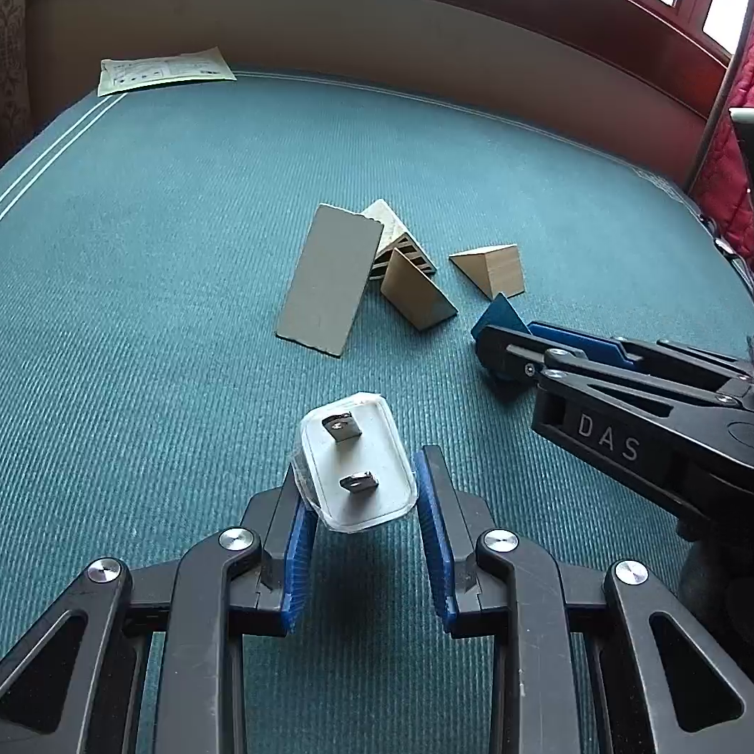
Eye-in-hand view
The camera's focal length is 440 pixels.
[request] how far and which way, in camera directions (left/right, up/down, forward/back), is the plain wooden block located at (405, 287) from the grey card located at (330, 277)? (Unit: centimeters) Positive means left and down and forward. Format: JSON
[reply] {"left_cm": -3.3, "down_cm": 0.2, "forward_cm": 1.7}
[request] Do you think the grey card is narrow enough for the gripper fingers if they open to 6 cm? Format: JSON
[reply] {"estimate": true}
